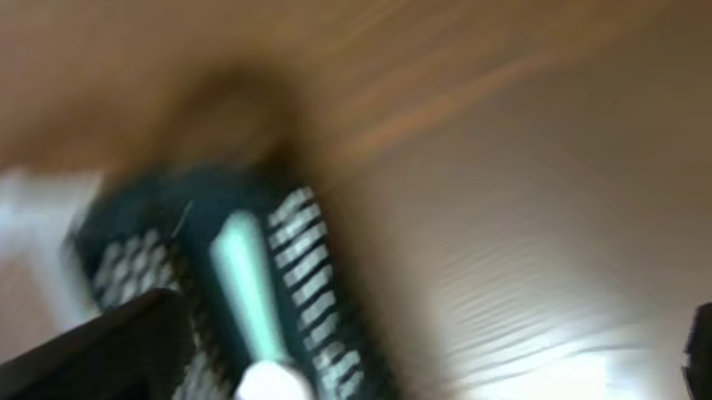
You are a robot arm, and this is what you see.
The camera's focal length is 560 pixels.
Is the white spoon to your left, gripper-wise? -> yes
